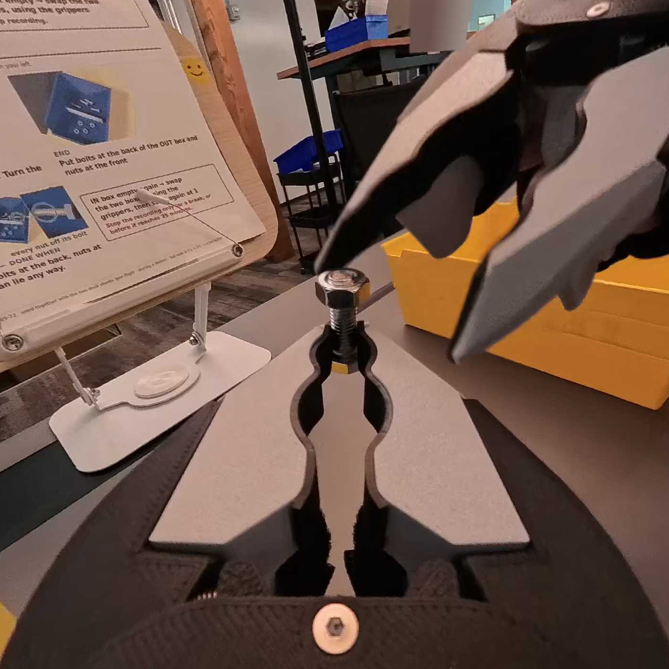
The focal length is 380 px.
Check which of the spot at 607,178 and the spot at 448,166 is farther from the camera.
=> spot at 448,166
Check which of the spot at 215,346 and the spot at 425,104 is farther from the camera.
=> spot at 215,346
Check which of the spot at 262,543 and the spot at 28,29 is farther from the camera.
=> spot at 28,29
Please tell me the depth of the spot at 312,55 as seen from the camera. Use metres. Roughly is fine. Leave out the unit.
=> 2.37
